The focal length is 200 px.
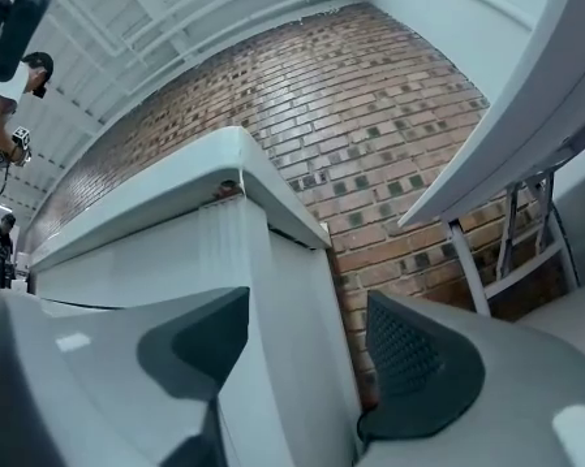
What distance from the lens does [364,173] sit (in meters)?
0.61

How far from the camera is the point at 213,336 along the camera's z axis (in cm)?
7.2

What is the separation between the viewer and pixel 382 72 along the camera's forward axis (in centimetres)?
65.2

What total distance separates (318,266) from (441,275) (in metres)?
0.36

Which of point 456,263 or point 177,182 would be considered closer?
point 177,182

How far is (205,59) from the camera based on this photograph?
3.859 ft

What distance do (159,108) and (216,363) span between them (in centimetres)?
178.8

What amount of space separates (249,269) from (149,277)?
131mm

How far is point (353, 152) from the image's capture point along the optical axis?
63.4 centimetres

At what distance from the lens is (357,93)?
672mm

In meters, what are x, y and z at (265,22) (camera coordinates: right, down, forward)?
(-0.255, -1.650, 1.020)

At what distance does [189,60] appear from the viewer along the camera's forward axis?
3.903 ft

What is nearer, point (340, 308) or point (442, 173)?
point (442, 173)

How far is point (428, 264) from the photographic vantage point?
504 mm

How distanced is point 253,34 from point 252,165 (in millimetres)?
1769

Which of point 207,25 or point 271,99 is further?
point 207,25

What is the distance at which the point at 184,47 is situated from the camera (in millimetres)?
1141

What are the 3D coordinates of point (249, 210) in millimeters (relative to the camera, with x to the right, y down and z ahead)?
(-39, -21, 176)

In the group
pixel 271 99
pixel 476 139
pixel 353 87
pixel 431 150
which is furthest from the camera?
pixel 271 99

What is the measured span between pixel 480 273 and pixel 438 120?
0.56 metres

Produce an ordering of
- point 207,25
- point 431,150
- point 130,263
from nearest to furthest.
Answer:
point 130,263 < point 431,150 < point 207,25

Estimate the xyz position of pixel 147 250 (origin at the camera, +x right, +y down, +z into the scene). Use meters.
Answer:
(-0.165, 0.025, 0.202)

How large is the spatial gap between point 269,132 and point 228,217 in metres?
0.74
